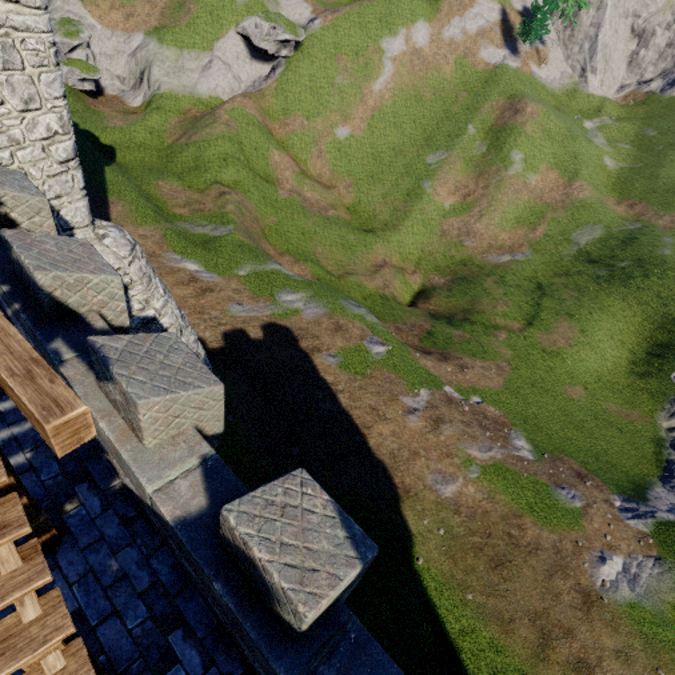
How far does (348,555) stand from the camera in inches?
177

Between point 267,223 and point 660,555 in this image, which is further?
point 267,223

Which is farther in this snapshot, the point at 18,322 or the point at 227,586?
the point at 18,322

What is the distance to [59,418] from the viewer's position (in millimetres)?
2866

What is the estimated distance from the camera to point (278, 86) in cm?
5049

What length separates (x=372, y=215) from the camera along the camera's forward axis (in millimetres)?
48024

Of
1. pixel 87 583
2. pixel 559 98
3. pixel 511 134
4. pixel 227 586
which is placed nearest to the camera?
pixel 227 586

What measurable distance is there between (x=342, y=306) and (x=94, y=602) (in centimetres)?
2564

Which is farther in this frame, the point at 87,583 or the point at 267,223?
the point at 267,223

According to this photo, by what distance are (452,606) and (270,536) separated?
15668mm

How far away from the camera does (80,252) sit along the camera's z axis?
7.38 metres

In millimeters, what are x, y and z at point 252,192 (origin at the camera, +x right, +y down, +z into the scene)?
(-7925, -13519, 40552)

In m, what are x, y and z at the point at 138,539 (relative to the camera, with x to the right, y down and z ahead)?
(-2.73, 2.78, 5.76)

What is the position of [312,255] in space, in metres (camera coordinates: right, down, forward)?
(-2.25, -7.51, 39.69)

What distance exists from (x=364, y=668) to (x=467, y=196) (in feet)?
168

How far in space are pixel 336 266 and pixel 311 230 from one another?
4754mm

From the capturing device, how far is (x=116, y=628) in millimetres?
4985

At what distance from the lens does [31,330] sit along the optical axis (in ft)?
22.1

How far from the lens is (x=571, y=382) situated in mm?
33347

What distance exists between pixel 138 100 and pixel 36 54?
4644cm

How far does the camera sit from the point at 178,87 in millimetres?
47554

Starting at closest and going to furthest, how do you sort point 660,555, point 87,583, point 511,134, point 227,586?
point 227,586 < point 87,583 < point 660,555 < point 511,134

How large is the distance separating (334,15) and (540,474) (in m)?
57.2
